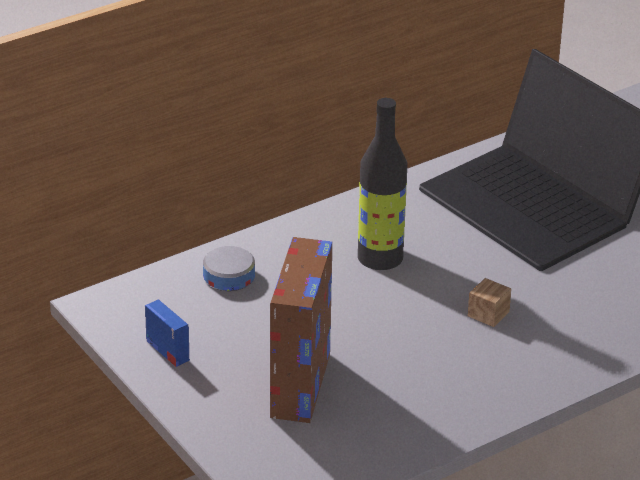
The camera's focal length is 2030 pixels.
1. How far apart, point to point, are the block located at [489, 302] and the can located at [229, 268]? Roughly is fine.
42 centimetres
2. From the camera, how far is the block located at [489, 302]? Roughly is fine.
319 centimetres
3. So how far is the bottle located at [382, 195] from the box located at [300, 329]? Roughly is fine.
40 centimetres
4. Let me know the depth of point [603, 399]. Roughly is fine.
311 centimetres
